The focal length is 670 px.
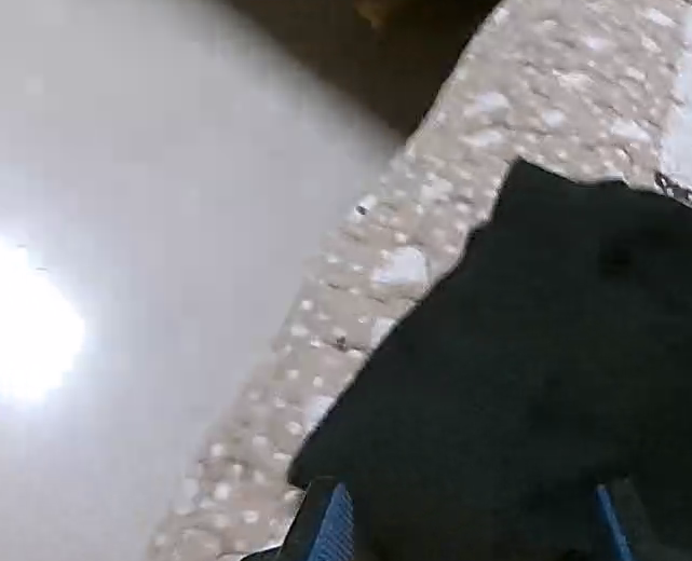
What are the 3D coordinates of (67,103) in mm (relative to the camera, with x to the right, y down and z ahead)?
(-254, -158, 545)

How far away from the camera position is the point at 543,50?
0.27 metres

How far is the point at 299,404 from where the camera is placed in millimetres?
179

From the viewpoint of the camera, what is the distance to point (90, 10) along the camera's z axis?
58.0 centimetres

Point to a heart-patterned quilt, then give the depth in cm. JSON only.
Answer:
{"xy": [583, 111], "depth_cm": 23.3}

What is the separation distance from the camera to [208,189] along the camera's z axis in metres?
0.56

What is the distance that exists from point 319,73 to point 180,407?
341 mm

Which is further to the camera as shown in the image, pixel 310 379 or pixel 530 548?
pixel 310 379

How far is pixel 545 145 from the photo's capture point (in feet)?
0.74

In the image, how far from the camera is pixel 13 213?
0.50 meters

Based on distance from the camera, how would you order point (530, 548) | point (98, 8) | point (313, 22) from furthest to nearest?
point (313, 22)
point (98, 8)
point (530, 548)

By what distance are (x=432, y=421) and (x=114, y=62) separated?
55.3 cm

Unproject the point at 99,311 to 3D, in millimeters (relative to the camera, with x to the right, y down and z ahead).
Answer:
(-198, 22, 506)

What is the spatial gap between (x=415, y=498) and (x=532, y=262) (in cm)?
6.0

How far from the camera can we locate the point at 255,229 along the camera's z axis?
567 millimetres

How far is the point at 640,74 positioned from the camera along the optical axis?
0.24 metres

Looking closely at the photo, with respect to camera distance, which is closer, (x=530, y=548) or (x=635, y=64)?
(x=530, y=548)

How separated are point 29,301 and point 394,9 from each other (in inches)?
16.05
